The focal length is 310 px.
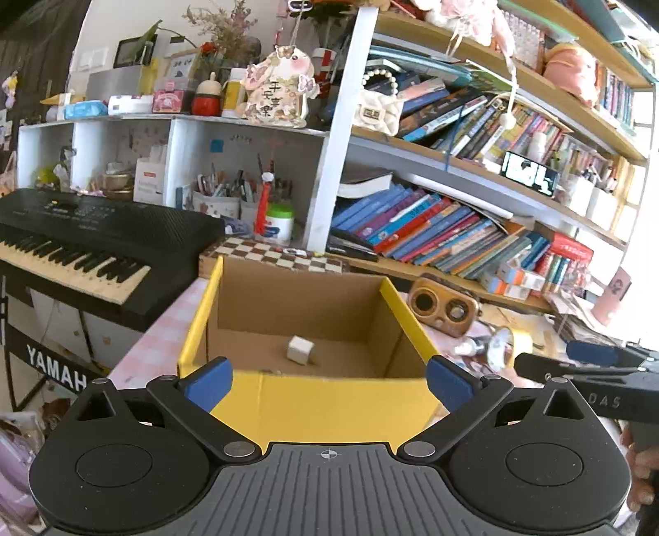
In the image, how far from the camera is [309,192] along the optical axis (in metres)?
0.865

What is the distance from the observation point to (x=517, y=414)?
0.251ft

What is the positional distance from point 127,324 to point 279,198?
54.6cm

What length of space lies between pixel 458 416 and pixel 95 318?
121.5 centimetres

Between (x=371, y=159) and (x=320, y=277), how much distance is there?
55.4 centimetres

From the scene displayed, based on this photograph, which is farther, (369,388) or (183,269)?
(183,269)

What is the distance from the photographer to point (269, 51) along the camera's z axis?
670 millimetres

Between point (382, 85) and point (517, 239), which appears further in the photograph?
point (517, 239)

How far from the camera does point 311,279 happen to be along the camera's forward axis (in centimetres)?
42.4

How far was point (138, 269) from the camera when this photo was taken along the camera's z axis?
494mm

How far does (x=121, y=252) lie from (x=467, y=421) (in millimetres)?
656

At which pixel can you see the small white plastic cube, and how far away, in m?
[300,349], 0.402 m

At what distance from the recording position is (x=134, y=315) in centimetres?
40.7

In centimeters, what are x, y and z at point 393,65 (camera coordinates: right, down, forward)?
(13.5, -46.8, 52.6)

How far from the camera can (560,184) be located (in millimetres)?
598

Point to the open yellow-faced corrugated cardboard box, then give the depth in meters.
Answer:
(406, 318), 0.367 meters

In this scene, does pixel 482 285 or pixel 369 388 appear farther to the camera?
pixel 482 285

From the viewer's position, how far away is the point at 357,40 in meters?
0.484

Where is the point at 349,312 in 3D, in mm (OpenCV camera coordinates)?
(27, 41, 453)
